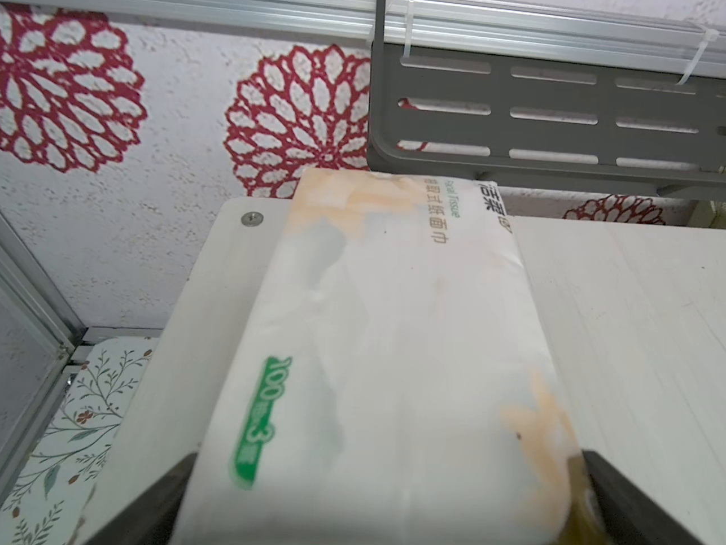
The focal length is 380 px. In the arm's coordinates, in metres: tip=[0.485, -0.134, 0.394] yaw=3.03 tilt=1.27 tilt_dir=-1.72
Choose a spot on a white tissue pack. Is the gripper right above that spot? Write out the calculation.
White tissue pack: at (390, 332)
Spot straight below the gripper: (401, 471)
Gap right in the image ≈ -0.006 m
Gap up in the image ≈ 0.024 m
Image right, in the arm's axes = (cos(yaw), sin(yaw)) = (cos(3.03), sin(3.03)) = (-0.994, 0.111)
Image up, in the arm's axes = (-sin(yaw), cos(yaw)) = (-0.111, -0.994)
Move = gap right × image right + gap up × image up = -0.006 × (-0.994, 0.111) + 0.024 × (-0.111, -0.994) = (0.003, -0.025) m
New position = tip + move = (0.485, -0.134) + (0.003, -0.025) = (0.488, -0.159) m
Length of the move = √(0.003² + (-0.025)²) = 0.025 m
Lined up (within 0.02 m)? 0.025 ≥ 0.02, so no
